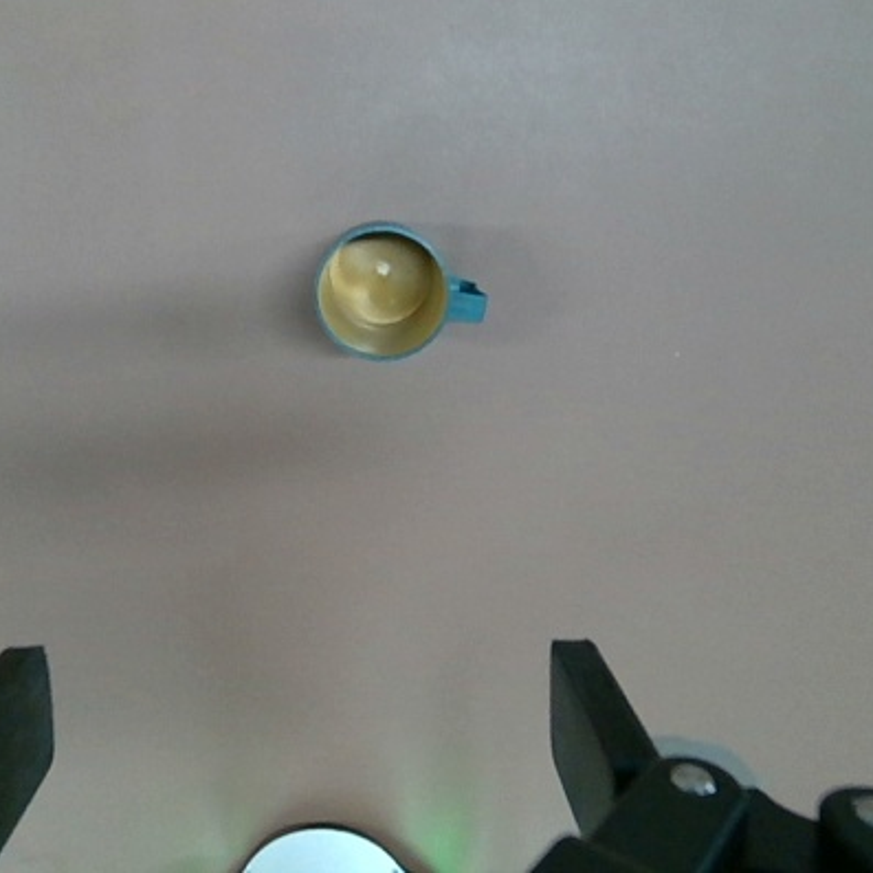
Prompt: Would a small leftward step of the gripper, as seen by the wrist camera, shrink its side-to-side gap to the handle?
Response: No.

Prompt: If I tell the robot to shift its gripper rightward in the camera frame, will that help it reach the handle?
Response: Yes.

